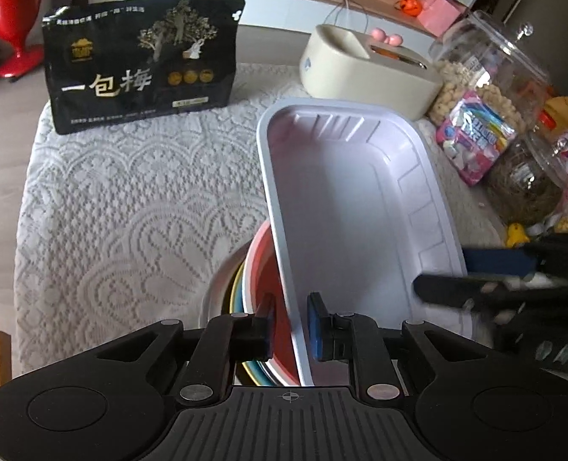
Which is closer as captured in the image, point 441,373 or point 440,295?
point 441,373

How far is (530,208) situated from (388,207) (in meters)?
0.42

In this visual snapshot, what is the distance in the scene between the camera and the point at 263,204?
0.35 metres

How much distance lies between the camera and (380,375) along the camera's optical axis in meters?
0.07

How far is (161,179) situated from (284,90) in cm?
26.4

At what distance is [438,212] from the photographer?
178 millimetres

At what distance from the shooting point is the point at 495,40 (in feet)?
1.33

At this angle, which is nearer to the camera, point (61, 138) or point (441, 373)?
point (441, 373)

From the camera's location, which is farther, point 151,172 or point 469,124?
point 469,124

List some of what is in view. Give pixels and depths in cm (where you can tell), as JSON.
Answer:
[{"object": "lace cloth", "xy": [127, 207]}, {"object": "pink packet", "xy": [475, 139], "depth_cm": 47.6}, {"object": "cream box", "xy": [369, 72], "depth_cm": 42.5}, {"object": "black snack bag", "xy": [140, 63], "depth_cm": 29.9}, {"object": "white rectangular tray", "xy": [356, 216], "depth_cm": 19.4}]

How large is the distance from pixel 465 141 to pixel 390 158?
40.0 centimetres

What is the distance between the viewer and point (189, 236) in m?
0.31

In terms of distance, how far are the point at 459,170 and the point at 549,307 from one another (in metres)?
0.49

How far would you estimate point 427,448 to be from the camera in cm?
4.2

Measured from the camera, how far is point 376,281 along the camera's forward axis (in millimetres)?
186

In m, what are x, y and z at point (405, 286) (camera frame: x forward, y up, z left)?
(0.189, -0.036, -0.077)

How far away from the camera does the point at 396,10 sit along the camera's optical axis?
5.452 ft

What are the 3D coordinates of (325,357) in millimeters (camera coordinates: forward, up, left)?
(105, -45, -14)
